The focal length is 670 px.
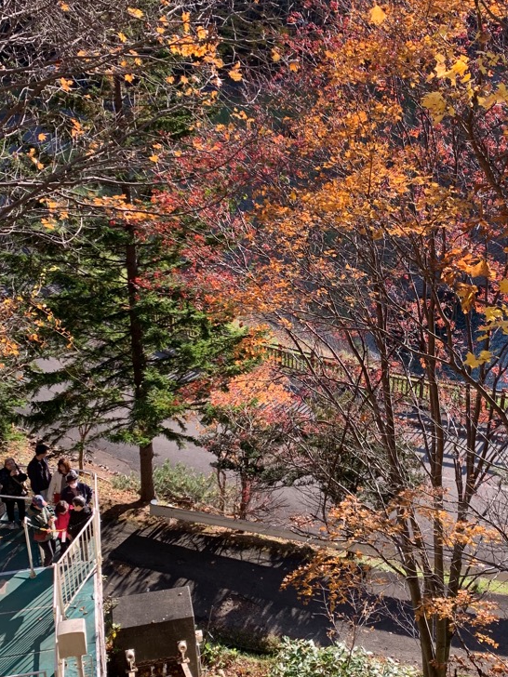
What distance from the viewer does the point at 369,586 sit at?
485 inches

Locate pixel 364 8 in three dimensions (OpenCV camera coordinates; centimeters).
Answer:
(147, -439, 873)

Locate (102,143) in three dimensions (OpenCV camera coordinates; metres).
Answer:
(-1.38, -1.79, 6.20)

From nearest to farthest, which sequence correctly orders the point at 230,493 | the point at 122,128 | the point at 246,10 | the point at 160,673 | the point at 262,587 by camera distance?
the point at 122,128, the point at 246,10, the point at 160,673, the point at 262,587, the point at 230,493

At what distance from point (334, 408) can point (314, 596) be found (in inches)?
219

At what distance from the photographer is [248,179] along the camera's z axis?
8.88m

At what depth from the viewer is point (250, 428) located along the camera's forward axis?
1466cm

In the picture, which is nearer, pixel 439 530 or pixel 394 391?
pixel 439 530

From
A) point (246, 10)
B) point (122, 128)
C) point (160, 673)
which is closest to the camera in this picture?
point (122, 128)

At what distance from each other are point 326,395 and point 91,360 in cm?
748

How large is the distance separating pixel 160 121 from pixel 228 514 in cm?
939

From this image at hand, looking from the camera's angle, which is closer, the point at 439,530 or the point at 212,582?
the point at 439,530

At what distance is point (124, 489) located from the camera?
670 inches

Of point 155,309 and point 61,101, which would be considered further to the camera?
point 155,309

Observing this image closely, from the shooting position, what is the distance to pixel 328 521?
26.9 feet

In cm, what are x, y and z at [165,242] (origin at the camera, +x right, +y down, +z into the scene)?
(-181, -199, 1390)

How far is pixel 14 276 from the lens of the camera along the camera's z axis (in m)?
14.2

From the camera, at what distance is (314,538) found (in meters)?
13.9

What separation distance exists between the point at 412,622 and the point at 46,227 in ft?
28.9

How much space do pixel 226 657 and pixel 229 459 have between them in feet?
17.5

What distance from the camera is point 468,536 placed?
22.6 ft

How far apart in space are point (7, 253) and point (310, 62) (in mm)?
6650

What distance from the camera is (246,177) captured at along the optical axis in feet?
31.9
